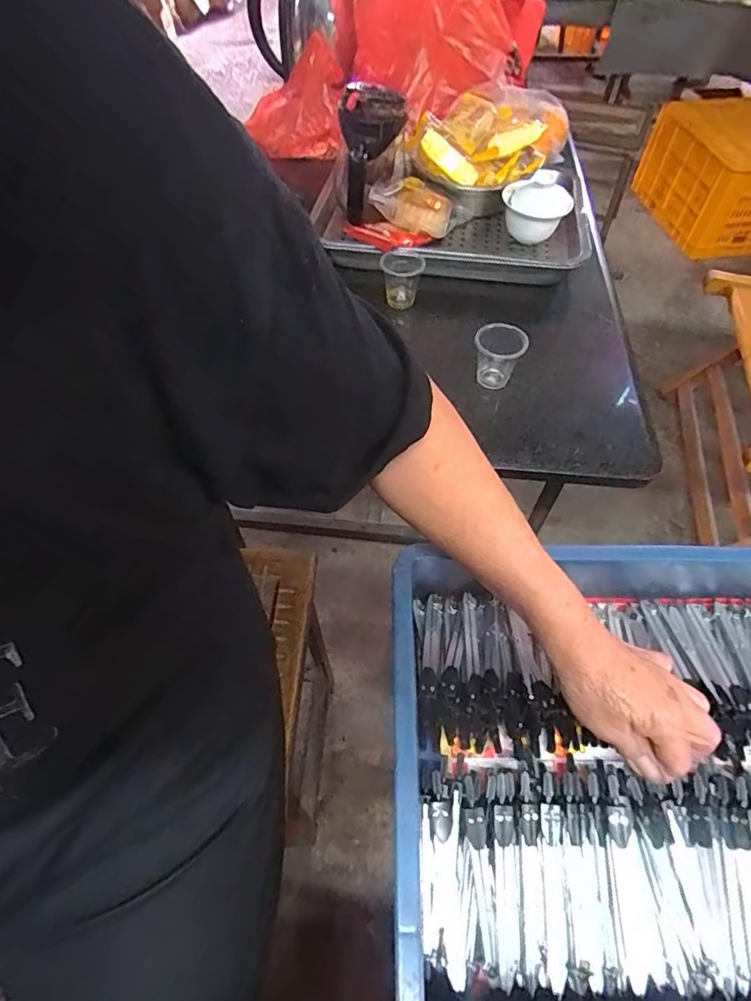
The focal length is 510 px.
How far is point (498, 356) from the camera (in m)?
0.518
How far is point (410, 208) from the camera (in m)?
0.624
